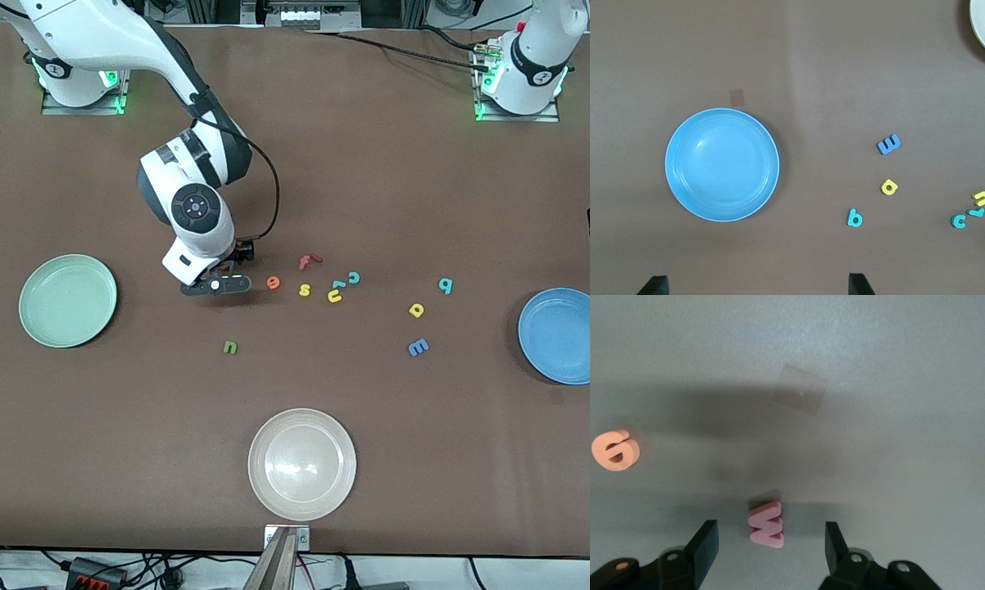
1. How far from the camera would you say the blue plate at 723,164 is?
Roughly 53.9 cm
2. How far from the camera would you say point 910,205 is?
Roughly 54.9 cm
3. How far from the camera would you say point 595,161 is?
Roughly 54.2 cm
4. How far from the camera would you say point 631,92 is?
Roughly 53.8 cm
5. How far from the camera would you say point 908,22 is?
Roughly 53.9 cm
